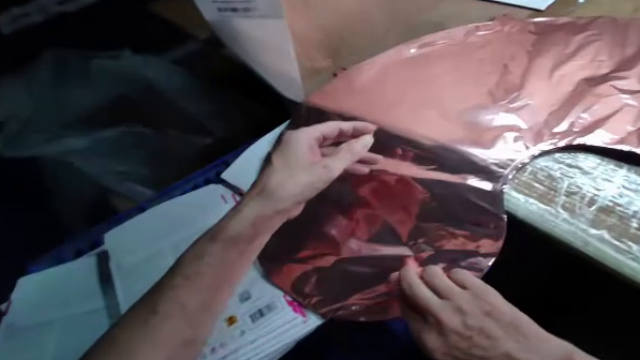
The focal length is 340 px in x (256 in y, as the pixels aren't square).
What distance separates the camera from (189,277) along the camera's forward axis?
268 millimetres

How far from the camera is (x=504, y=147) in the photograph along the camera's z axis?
1.064ft

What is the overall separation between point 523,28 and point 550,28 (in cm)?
3.6

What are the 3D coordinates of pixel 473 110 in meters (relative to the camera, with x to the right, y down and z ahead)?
(0.177, -0.106, 0.360)

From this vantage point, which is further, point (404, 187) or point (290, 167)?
point (404, 187)

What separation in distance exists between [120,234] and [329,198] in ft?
0.815

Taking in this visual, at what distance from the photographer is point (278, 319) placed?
355mm

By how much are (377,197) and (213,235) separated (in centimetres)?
19.7

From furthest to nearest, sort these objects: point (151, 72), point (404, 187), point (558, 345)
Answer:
point (151, 72) → point (404, 187) → point (558, 345)

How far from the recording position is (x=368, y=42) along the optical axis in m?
0.494

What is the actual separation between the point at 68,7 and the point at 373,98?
185.2 cm

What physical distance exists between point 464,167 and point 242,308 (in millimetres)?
277

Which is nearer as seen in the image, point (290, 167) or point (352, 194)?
point (290, 167)

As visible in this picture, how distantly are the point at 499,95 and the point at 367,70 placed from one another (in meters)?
0.191

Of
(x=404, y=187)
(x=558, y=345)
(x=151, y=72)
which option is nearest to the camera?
(x=558, y=345)

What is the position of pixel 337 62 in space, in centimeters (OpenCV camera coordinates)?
(2.5, -23.2, 48.7)

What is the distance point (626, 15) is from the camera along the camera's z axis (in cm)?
35.9

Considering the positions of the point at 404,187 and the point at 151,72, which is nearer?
the point at 404,187

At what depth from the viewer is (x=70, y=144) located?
2.321 ft

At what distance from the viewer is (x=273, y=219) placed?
10.74 inches

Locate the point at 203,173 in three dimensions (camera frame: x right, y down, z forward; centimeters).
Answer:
(-17.3, -1.7, 57.5)

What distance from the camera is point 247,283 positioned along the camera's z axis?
38.6 centimetres

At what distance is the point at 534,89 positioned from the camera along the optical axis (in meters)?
0.348
